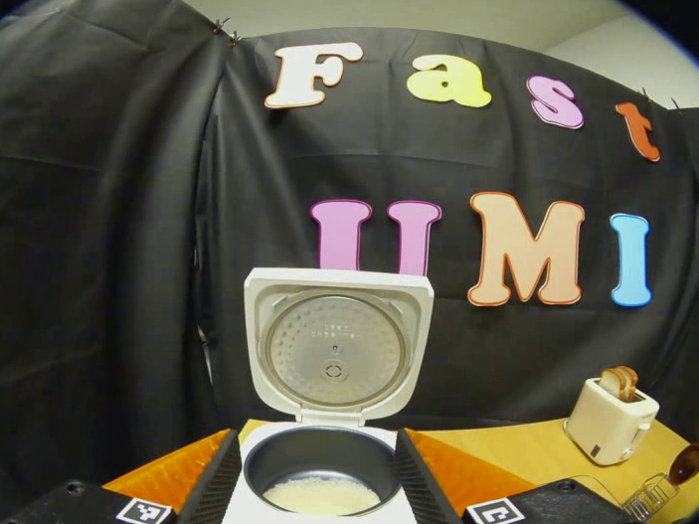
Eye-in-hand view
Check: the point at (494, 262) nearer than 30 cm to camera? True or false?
False.
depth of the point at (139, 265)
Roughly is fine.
Looks like 0.57 m.
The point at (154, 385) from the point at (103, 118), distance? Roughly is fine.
0.68 m or so.
